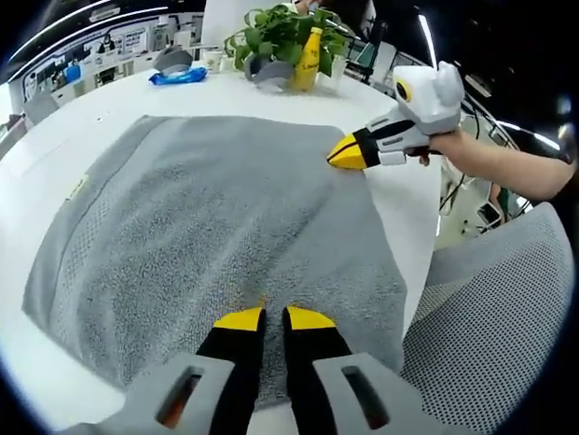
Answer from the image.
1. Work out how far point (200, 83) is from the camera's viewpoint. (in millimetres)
410
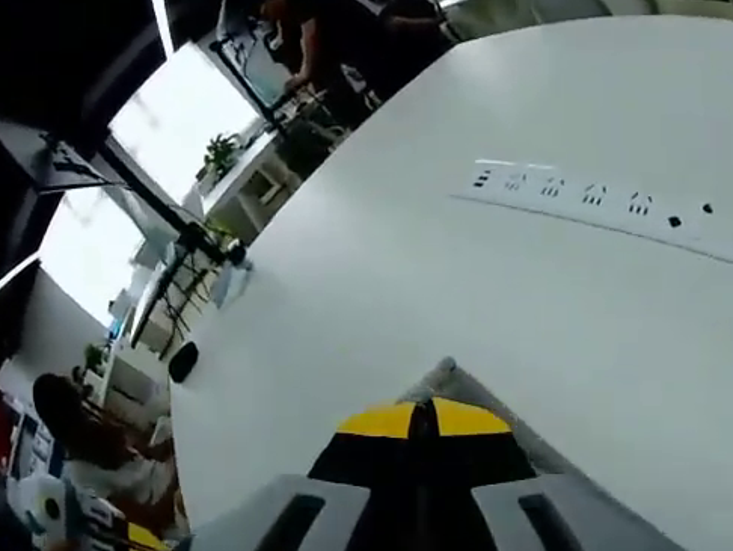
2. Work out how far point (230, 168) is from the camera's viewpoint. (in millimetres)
2749
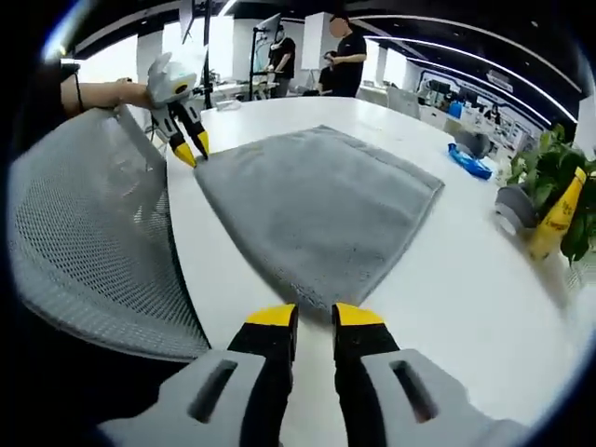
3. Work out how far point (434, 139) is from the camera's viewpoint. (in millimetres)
615
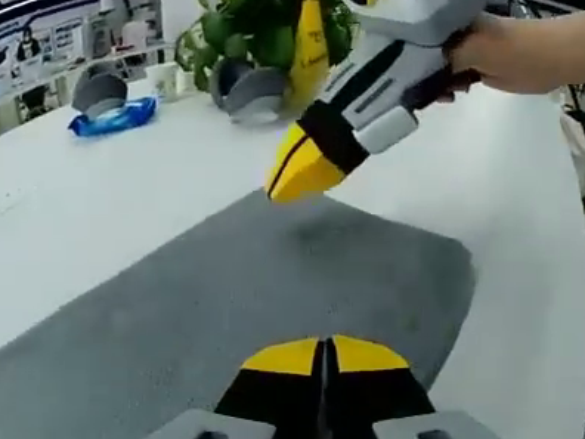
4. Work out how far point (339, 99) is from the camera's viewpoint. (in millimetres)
181
